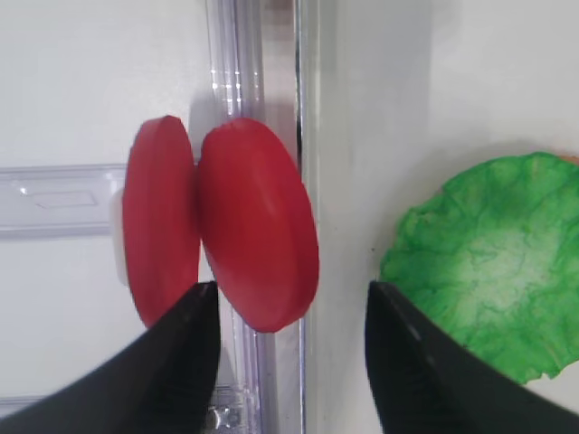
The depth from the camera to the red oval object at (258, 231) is 14.1 cm.
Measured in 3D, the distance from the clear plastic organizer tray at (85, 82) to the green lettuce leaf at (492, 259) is 19.7 cm.
